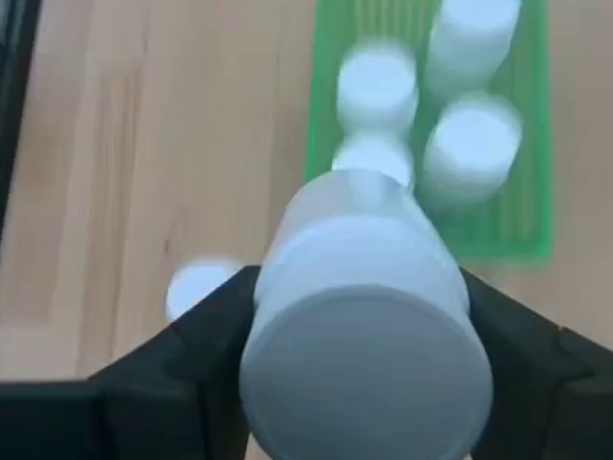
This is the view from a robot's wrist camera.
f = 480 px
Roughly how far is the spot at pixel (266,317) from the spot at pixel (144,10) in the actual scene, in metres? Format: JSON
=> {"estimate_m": 0.337}
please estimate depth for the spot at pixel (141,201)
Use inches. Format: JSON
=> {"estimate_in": 12.1}
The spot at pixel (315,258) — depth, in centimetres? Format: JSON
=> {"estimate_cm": 7.8}
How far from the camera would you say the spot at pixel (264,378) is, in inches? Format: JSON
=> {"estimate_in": 2.7}
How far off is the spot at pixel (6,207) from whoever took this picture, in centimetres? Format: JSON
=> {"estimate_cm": 32.7}
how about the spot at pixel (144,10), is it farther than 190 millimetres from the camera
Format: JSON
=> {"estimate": true}
